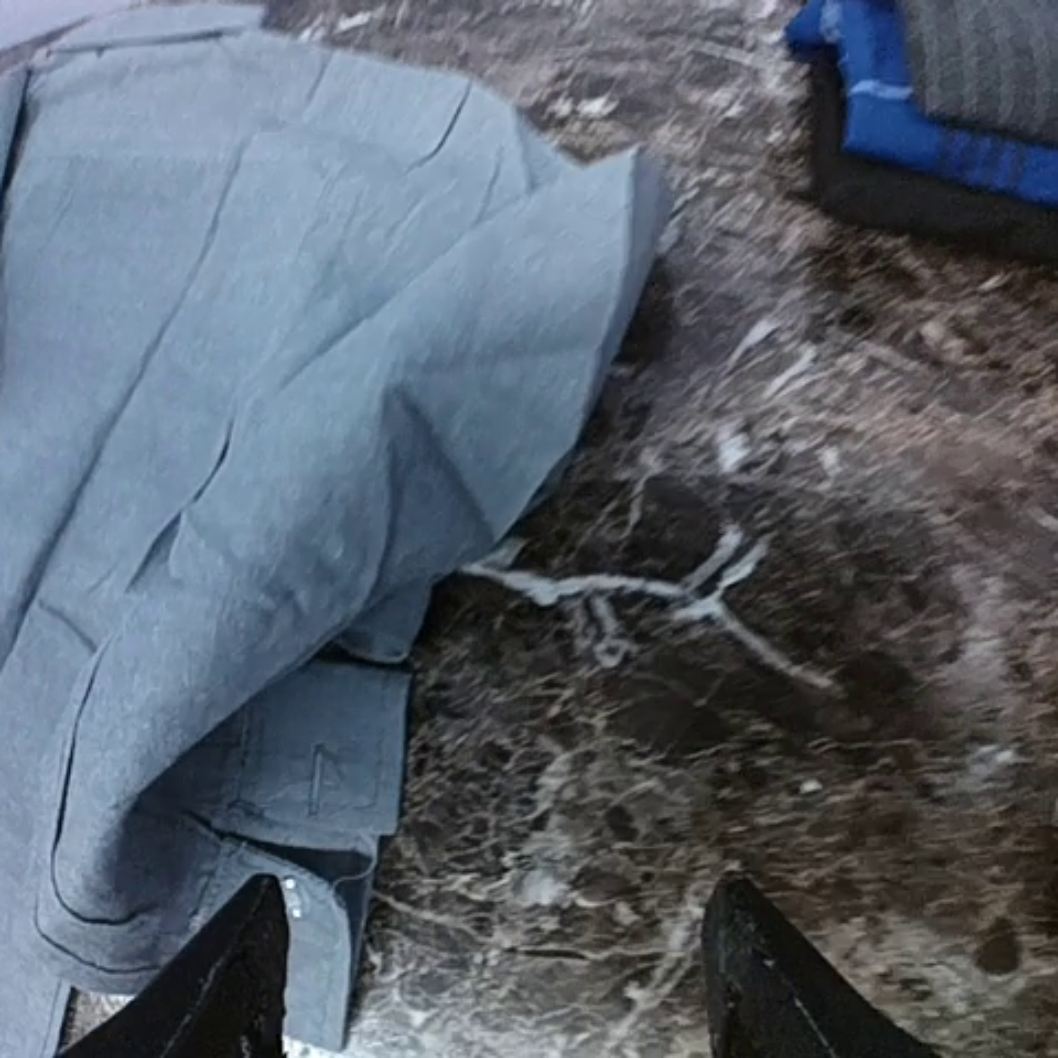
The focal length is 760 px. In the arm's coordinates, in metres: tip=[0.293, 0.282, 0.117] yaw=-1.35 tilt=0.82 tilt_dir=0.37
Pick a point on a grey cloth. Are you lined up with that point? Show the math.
Grey cloth: pixel (241, 325)
Spot straight below the gripper: (558, 861)
Offset right in the picture ≈ -0.110 m
Offset up in the picture ≈ 0.181 m
Picture right, in the arm's axes = (cos(yaw), sin(yaw)) = (cos(-1.35), sin(-1.35)) = (0.219, -0.976)
Picture up, in the arm's axes = (-sin(yaw), cos(yaw)) = (0.976, 0.219)
Move = offset right * picture right + offset up * picture up = -0.110 * (0.219, -0.976) + 0.181 * (0.976, 0.219) = (0.153, 0.147) m
Target = tip + move = (0.293, 0.282) + (0.153, 0.147) = (0.446, 0.429) m
Length of the move = sqrt(0.153^2 + 0.147^2) = 0.212 m
Lined up (within 0.02 m)? 0.212 >= 0.02, so no
